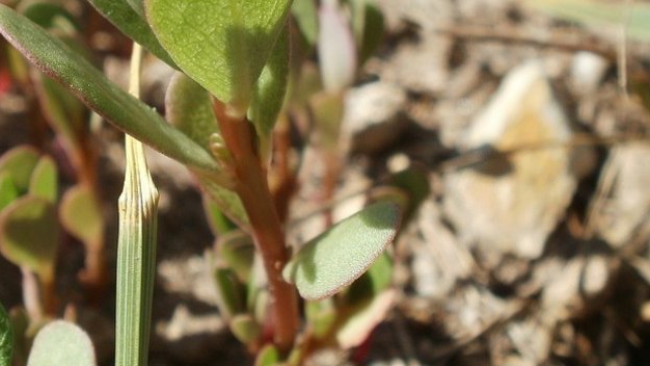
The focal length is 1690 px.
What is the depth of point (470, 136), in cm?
18.5
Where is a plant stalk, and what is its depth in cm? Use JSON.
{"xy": [262, 221], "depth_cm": 13.0}
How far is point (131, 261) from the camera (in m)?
0.123
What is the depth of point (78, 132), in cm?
15.5
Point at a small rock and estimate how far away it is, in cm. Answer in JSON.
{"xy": [520, 174], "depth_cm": 17.5}
